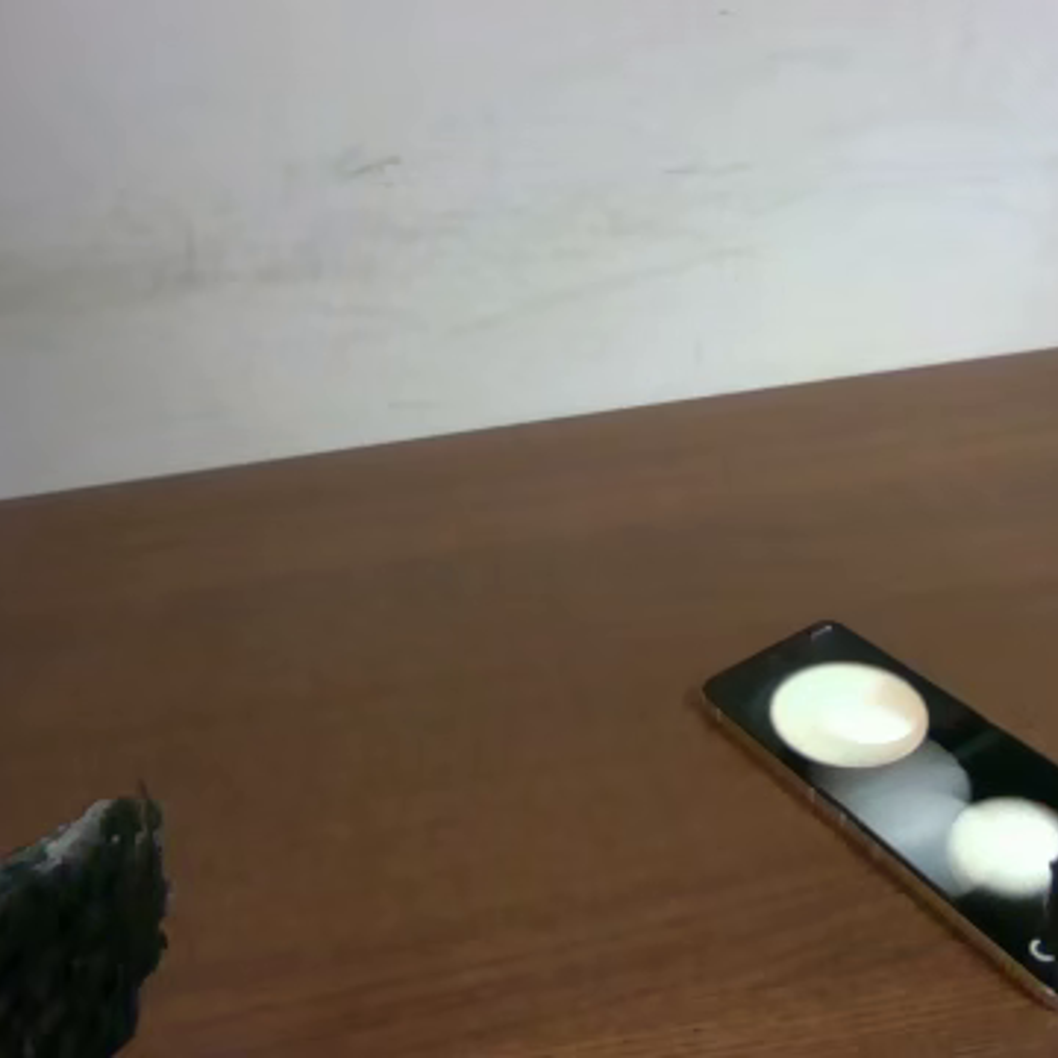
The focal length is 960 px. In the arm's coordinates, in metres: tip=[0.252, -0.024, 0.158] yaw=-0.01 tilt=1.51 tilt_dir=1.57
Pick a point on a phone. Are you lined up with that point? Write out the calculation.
Phone: pixel (953, 803)
Where the gripper would land if lowered straight down: below the picture
Error right in the picture ≈ 0.089 m
Error up in the picture ≈ 0.162 m
Picture right, in the arm's axes = (cos(yaw), sin(yaw)) = (cos(-0.01), sin(-0.01)) = (1.000, -0.010)
Picture up, in the arm's axes = (-sin(yaw), cos(yaw)) = (0.010, 1.000)
Move = error right × picture right + error up × picture up = 0.089 × (1.000, -0.010) + 0.162 × (0.010, 1.000) = (0.091, 0.161) m
Target = tip + move = (0.252, -0.024) + (0.091, 0.161) = (0.343, 0.137) m
Length of the move = √(0.091² + 0.161²) = 0.185 m
Lined up (within 0.02 m)? 0.185 ≥ 0.02, so no
